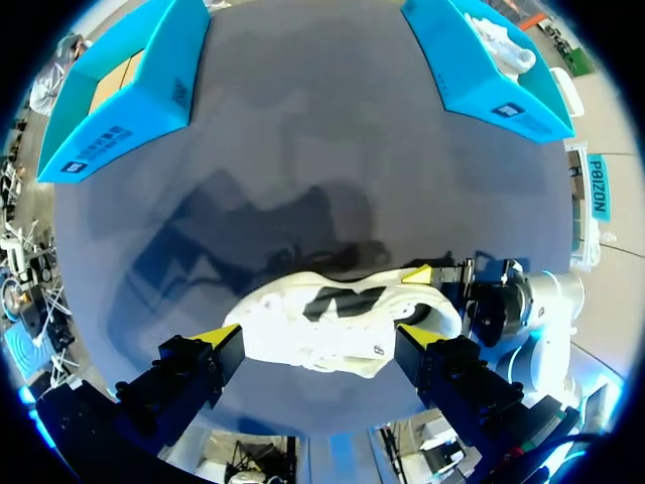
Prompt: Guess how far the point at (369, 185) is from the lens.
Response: 27.0 centimetres

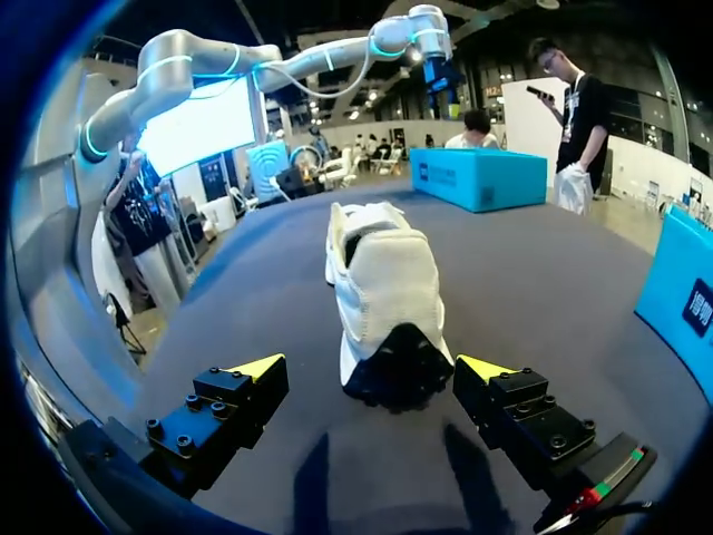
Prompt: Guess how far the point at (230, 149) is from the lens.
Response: 140.1 centimetres

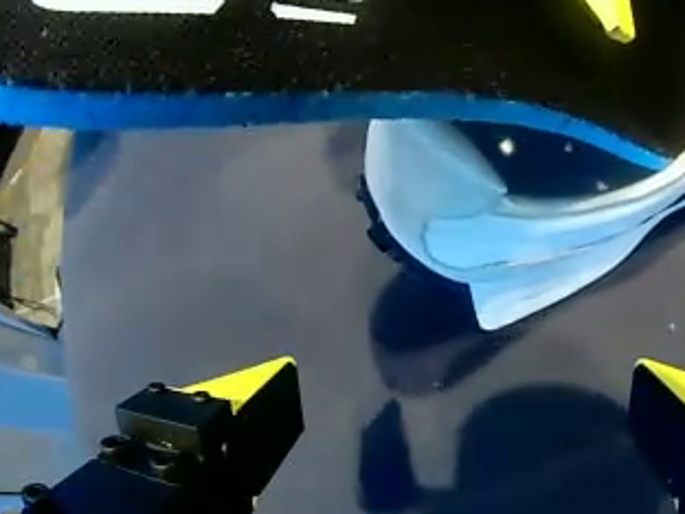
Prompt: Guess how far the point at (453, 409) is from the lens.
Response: 19.0 centimetres

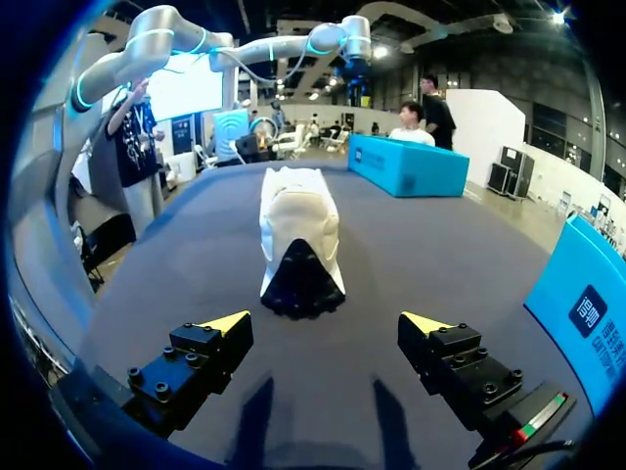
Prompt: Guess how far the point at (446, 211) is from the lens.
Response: 45.9 centimetres

